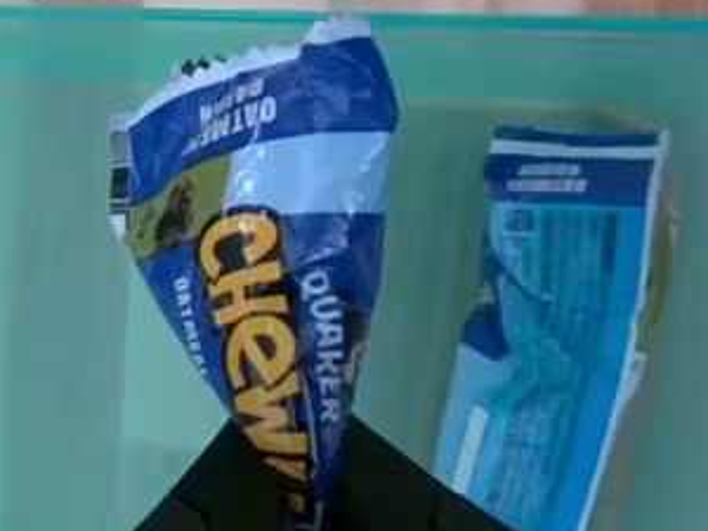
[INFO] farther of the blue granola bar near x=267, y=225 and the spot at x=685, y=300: spot at x=685, y=300
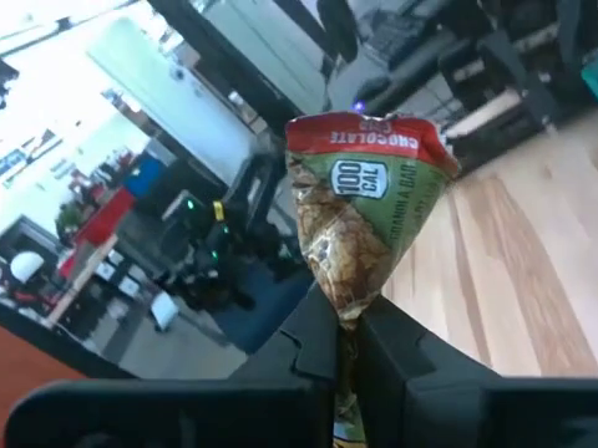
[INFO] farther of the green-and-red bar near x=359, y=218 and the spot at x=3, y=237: spot at x=3, y=237
